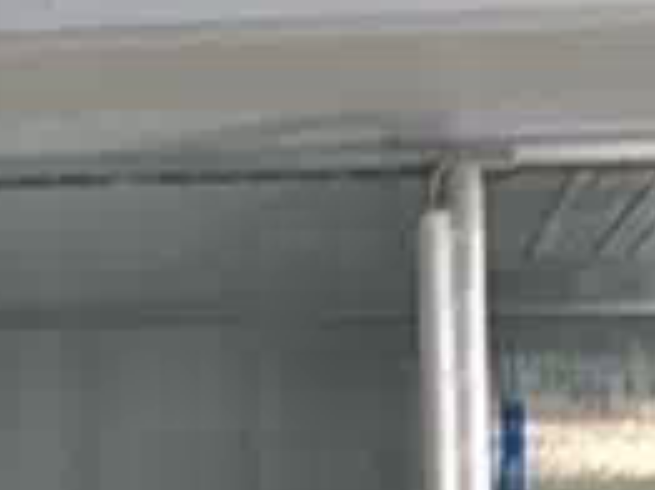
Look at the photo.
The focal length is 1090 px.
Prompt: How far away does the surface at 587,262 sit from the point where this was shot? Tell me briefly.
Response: The depth of the surface at 587,262 is 45.1cm.

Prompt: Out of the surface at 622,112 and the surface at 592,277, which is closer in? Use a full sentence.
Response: When the surface at 622,112 and the surface at 592,277 are compared by distance to the camera, the closer is the surface at 622,112.

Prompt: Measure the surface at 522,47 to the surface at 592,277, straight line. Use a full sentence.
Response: As the crow flies, the surface at 522,47 to the surface at 592,277 is 26.2cm.

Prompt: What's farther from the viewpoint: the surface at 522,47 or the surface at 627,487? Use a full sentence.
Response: Measured from the camera, the farther of the surface at 522,47 and the surface at 627,487 is the surface at 627,487.

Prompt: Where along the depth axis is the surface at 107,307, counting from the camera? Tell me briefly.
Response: The surface at 107,307 is at a depth of 55.0cm.

